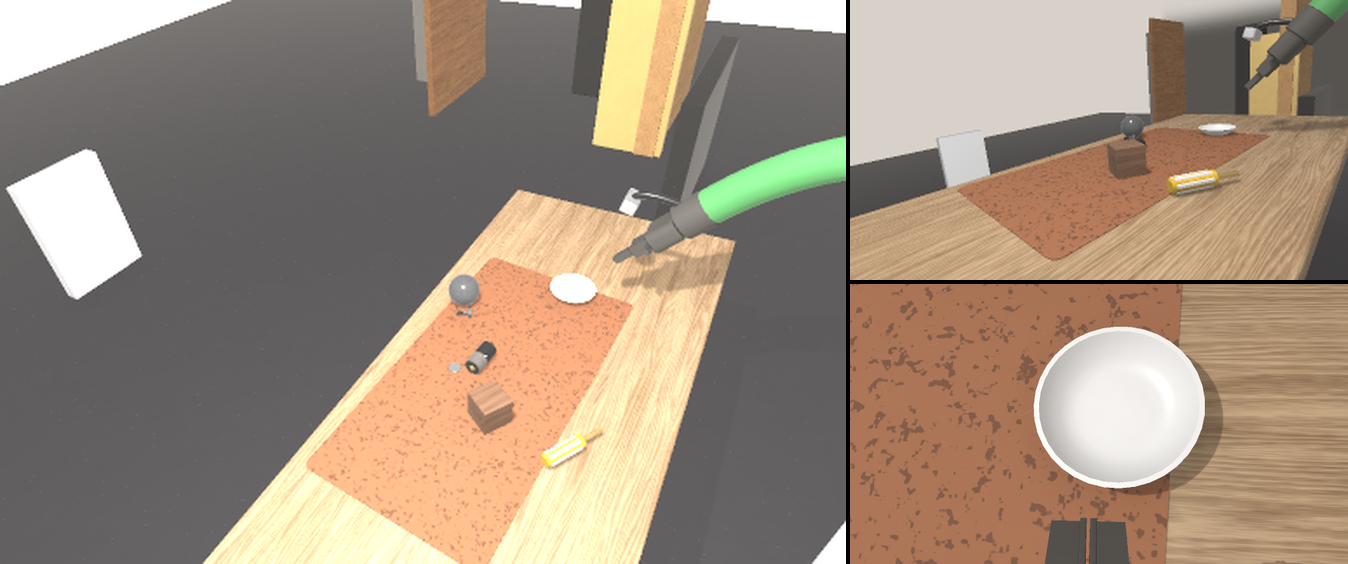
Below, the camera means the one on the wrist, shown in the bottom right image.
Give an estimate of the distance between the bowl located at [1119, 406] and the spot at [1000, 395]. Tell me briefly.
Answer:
Straight line: 76 mm.
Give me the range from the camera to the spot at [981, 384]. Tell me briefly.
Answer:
260 mm from the camera.
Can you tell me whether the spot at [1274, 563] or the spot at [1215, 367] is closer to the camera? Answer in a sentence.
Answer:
The nearer one is the spot at [1274, 563].
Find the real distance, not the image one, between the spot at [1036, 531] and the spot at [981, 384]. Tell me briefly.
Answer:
Around 99 mm.
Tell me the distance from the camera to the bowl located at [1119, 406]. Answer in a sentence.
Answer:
That's 243 mm.
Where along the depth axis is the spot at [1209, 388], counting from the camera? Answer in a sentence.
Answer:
It's about 247 mm away.
